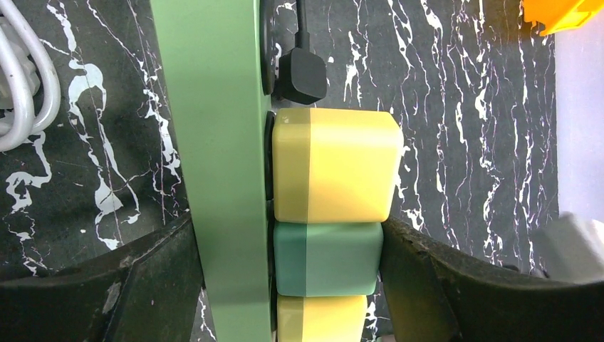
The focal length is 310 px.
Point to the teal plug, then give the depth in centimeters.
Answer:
(327,258), 12.0 centimeters

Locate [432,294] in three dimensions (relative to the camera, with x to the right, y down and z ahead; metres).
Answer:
(0.034, 0.030, 0.077)

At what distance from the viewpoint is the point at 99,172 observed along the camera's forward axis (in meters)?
0.193

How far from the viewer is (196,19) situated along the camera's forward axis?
0.261ft

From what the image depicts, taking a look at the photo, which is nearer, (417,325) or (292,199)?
(417,325)

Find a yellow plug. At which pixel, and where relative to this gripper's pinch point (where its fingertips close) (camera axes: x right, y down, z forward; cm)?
(335, 164), offset (1.5, -2.1, -4.6)

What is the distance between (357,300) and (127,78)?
0.189m

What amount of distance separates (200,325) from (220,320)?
124mm

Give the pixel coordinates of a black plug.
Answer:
[303, 71]

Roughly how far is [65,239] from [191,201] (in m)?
0.138

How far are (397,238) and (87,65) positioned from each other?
0.200 metres

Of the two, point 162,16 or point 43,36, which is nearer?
point 162,16

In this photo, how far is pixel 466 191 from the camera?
0.413 meters

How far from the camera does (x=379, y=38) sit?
305mm

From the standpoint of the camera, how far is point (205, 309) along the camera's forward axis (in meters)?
0.239

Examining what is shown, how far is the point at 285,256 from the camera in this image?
4.70 inches

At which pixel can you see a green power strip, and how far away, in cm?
[214, 142], 9.5 cm

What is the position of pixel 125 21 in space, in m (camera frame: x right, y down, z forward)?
(-0.108, -0.096, 0.193)

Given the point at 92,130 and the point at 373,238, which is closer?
the point at 373,238

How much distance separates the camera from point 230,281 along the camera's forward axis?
12.2 centimetres

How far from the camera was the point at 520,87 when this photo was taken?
0.462 m
